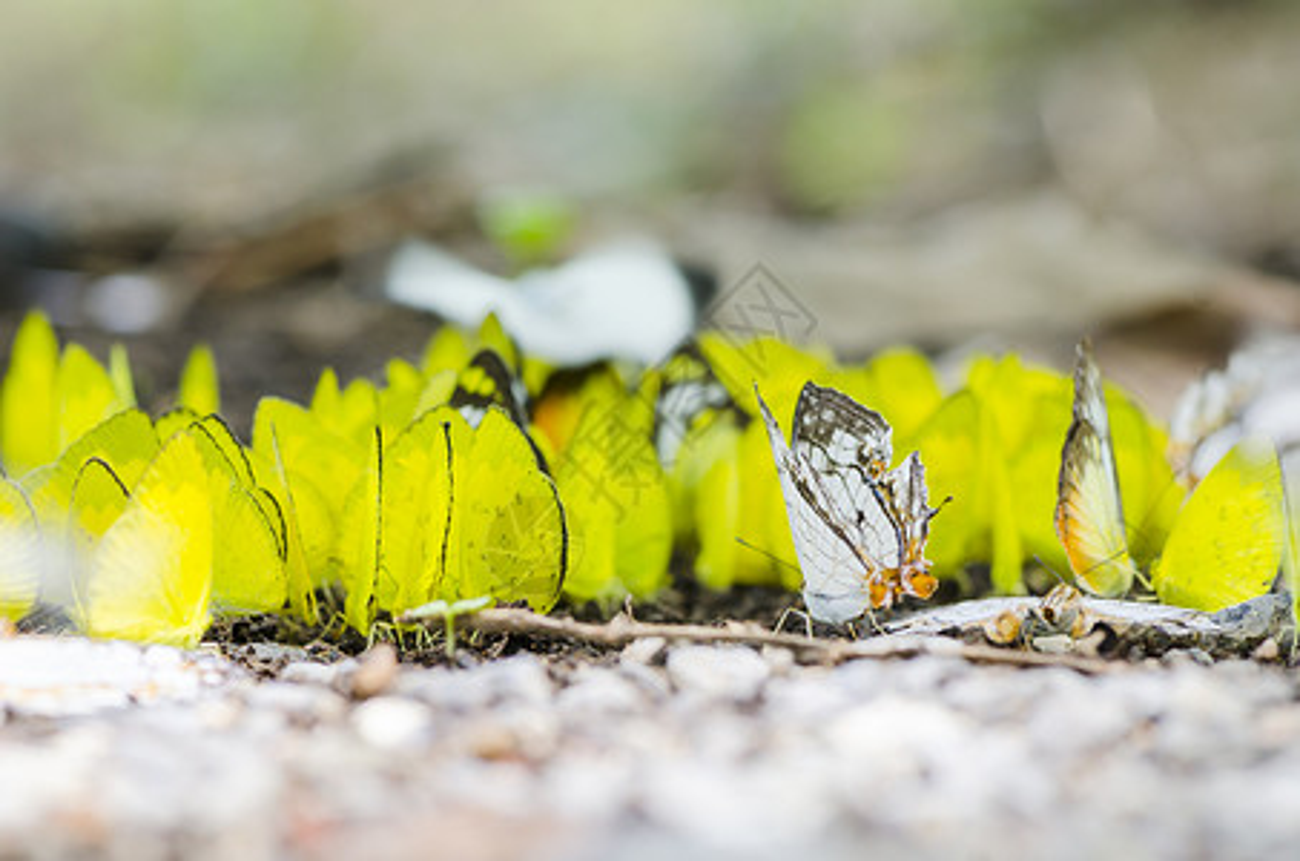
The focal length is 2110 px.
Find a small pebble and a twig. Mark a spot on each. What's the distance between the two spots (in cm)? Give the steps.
Small pebble: at (391, 721), depth ~ 24.9 cm
Twig: at (759, 638), depth ~ 27.2 cm
Offset across the image ~ 4.5 cm
Depth offset = 27.2 - 24.9 = 2.3 cm
Straight-line distance = sqrt(offset across the image**2 + depth offset**2) = sqrt(4.5**2 + 2.3**2) = 5.1 cm
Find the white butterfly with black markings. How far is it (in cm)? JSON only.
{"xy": [850, 506], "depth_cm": 29.2}
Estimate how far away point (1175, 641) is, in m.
0.293
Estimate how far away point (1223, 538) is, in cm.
30.5
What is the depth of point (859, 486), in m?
0.291
